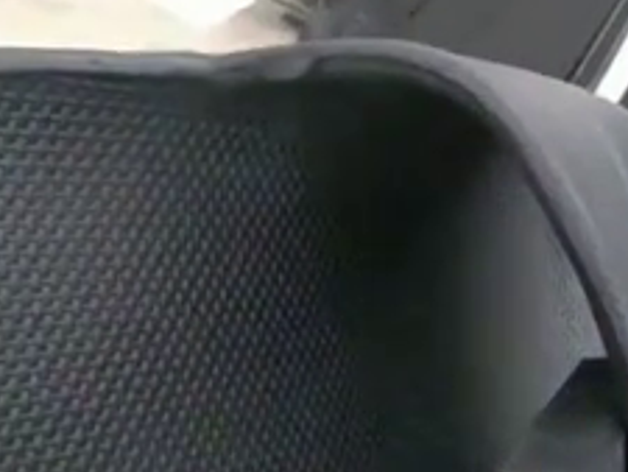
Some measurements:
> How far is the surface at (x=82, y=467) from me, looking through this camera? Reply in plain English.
Estimated at 14.4 cm.
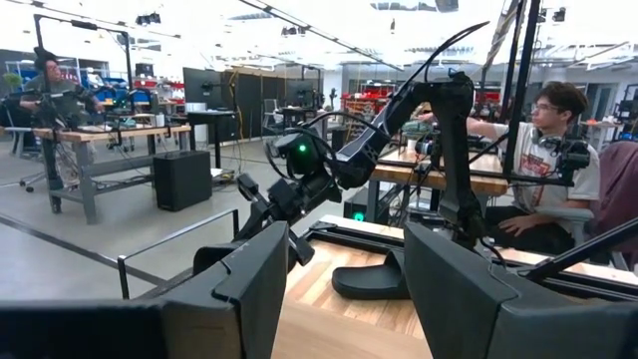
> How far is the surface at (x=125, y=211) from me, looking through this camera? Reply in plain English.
Estimated at 345.0 cm.
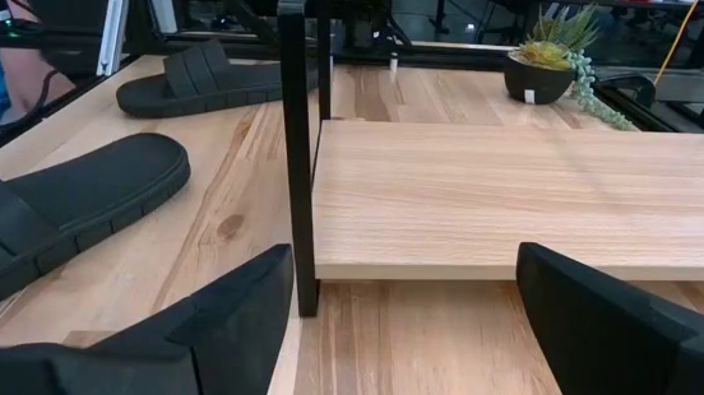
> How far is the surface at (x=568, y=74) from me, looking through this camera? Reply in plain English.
Estimated at 54.1 cm.
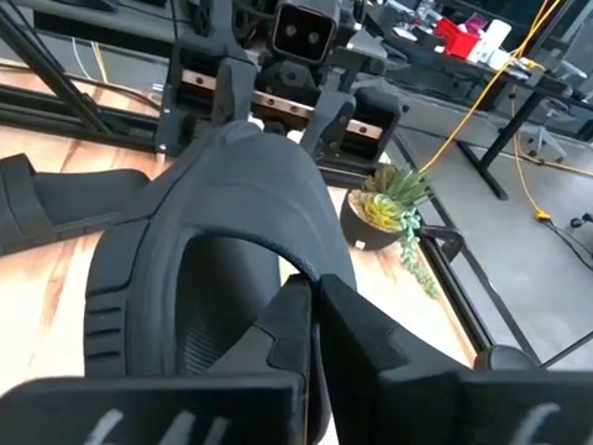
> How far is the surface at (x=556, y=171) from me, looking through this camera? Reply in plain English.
Estimated at 415.7 cm.
